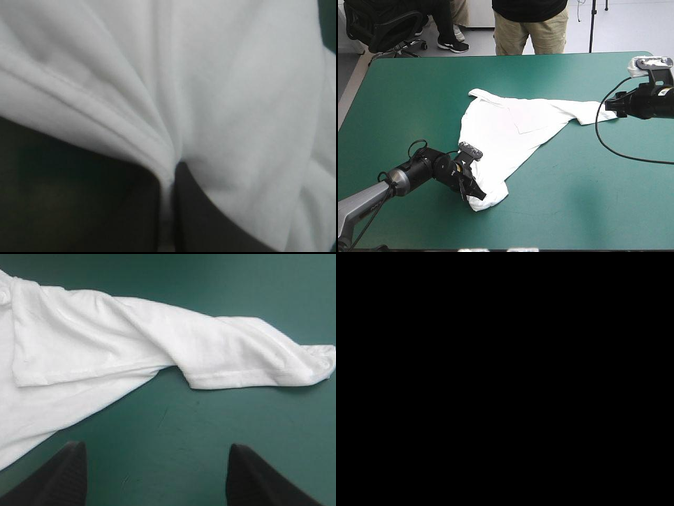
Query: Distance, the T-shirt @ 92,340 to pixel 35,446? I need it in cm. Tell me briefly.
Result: That's roughly 14.1 centimetres.
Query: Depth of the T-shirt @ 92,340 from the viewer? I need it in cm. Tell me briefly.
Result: About 41.8 centimetres.
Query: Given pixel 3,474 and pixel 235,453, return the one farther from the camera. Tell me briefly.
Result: Pixel 3,474 sits farther back.
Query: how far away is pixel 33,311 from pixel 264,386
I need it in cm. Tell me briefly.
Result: Around 30.6 centimetres, point to point.
